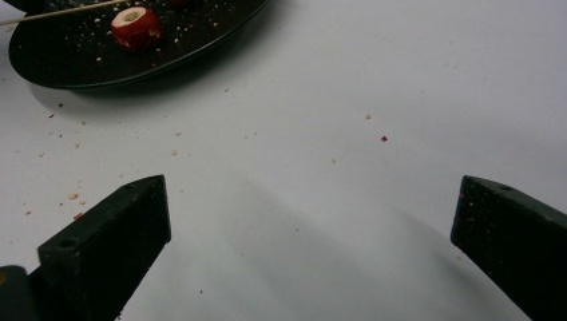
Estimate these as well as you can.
### Depth reading at the plate at 100,68? In cm, please. Round it. Digits only.
18

### Can you tell how far point 527,24 is from the camera? In cm, please. Round it. Digits only.
16

### Not the pixel distance, the real one: how far is point 393,261 from the plate at 100,68? In cm, please. Round it. Digits only.
20

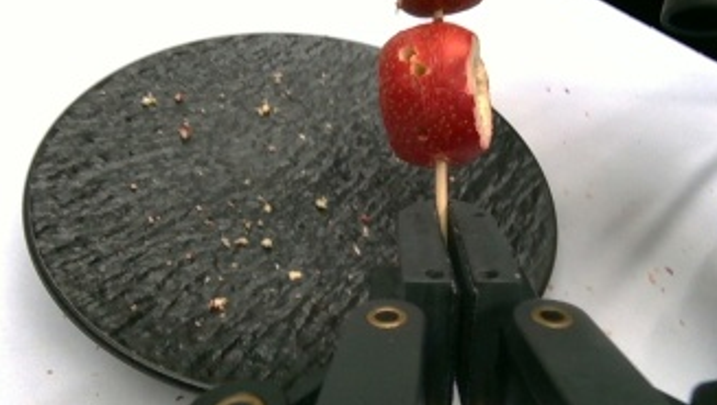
### Depth reading at point 321,84? In cm, please. Round it. Digits only.
26

### Can you tell how far point 5,86 is from the camera? In cm, please. Round it. Digits only.
24

### Not the pixel distance, the real one: how far is point 5,86 from point 145,252? In cm, please. Round it. Digits only.
14

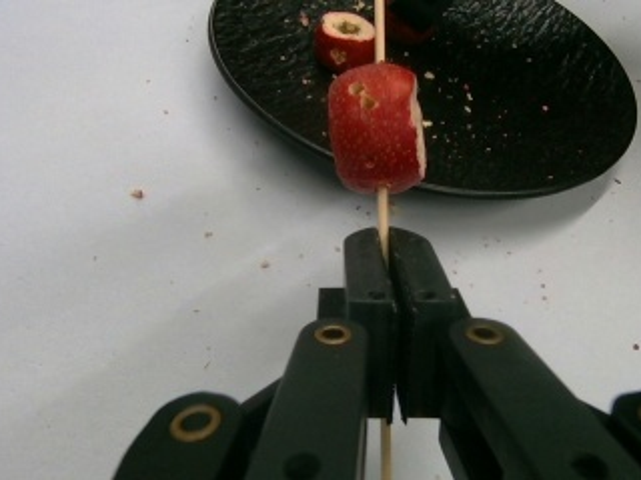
### Depth reading at point 523,161? In cm, please. Round it. Digits only.
17

### Can you tell how far point 385,323 is from the camera? In cm, please. Round it. Digits only.
8

### Not the pixel distance, the real one: how far is point 523,161 from point 385,323? In cm, please. Round it. Digits only.
13

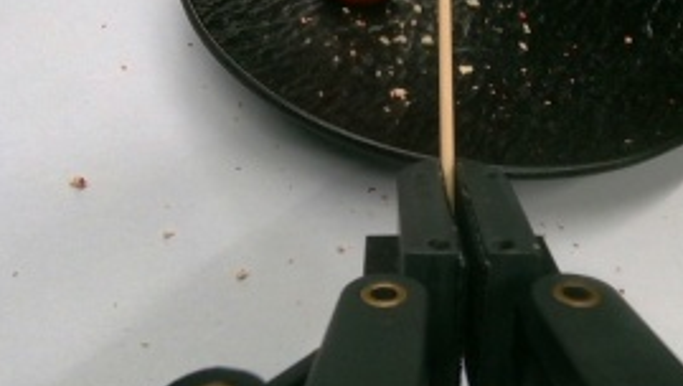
### Depth reading at point 171,311? In cm, please. Round it. Digits only.
14

### Can you tell how far point 90,206 is from the camera? In cm, please. Round it. Digits only.
16

### Not the pixel distance, the real one: how far is point 344,336 from point 547,59? In cm, please. Round it. Digits only.
15

